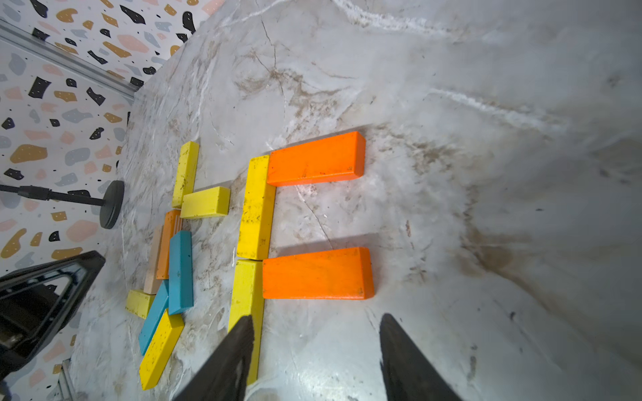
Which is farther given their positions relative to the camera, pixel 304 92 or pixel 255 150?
pixel 255 150

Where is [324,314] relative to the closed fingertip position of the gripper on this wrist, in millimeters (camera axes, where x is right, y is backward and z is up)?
(5, -64, -26)

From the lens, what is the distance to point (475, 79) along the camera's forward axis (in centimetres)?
13.1

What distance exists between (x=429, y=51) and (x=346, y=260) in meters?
0.140

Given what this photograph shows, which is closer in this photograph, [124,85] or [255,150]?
[255,150]

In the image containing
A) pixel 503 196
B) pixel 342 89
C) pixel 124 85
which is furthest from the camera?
pixel 124 85

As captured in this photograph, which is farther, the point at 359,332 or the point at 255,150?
the point at 255,150

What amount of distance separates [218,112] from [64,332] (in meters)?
0.727

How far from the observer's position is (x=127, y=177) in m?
0.546

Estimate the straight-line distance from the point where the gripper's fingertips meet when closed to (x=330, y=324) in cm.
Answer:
6.7

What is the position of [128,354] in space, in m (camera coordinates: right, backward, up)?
(-0.291, -0.348, -0.225)

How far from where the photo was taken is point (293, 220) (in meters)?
0.194

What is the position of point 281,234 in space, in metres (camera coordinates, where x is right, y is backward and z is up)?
(-0.031, -0.199, -0.029)

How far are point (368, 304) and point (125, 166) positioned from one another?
2.282ft

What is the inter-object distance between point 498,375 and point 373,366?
60mm

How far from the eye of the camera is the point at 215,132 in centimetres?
31.5

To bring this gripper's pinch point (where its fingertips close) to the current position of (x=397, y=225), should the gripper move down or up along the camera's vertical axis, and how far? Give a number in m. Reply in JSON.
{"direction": "up", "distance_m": 0.035}

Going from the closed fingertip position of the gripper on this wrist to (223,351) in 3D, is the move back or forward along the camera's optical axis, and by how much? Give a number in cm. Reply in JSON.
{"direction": "back", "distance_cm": 2.2}

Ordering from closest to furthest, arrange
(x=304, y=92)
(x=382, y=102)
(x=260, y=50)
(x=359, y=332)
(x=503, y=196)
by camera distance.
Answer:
(x=503, y=196)
(x=359, y=332)
(x=382, y=102)
(x=304, y=92)
(x=260, y=50)

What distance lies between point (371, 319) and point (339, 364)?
0.037 meters

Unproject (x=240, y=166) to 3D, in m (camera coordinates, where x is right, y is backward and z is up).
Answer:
(-0.087, -0.259, 0.034)

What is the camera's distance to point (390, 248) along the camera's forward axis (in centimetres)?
14.1

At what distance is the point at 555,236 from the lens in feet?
0.326

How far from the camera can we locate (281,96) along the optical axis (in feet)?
0.784

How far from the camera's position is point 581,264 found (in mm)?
93

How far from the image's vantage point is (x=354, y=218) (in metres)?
0.160

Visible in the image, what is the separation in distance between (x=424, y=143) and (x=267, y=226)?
0.459 ft
